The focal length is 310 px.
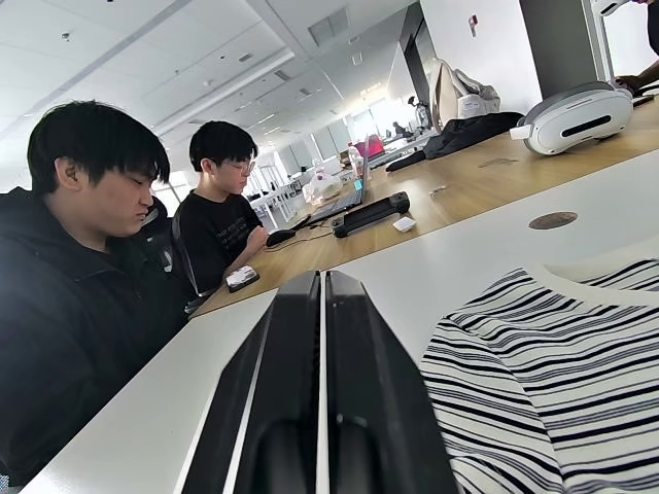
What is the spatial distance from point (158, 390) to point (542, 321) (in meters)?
0.47

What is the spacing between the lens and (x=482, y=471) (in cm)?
16.9

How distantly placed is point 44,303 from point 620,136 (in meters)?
1.02

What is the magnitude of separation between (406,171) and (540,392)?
1249mm

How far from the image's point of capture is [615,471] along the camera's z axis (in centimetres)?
14.3

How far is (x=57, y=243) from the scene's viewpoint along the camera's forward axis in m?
0.52

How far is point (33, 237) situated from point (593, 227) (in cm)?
77.7

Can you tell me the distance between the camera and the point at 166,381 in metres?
0.45

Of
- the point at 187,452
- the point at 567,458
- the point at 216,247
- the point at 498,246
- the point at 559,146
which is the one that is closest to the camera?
the point at 567,458

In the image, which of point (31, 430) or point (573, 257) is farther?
point (31, 430)

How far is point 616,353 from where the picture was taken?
19.9cm

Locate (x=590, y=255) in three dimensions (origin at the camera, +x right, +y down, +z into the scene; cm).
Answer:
(24.8, -1.0, 29.9)

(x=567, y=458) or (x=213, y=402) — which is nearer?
(x=213, y=402)

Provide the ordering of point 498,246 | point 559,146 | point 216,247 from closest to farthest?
1. point 498,246
2. point 559,146
3. point 216,247

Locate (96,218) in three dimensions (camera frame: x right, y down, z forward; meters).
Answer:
(-0.437, -0.087, 0.579)

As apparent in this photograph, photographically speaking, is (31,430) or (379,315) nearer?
(379,315)

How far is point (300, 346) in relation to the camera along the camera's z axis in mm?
63

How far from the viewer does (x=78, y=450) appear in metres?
0.38

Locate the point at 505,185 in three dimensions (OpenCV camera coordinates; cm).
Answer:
(33.6, -15.6, 60.6)

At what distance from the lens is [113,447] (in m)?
0.35

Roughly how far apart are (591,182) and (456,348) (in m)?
0.38

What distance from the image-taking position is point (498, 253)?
37.5 centimetres

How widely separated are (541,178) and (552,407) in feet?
1.63
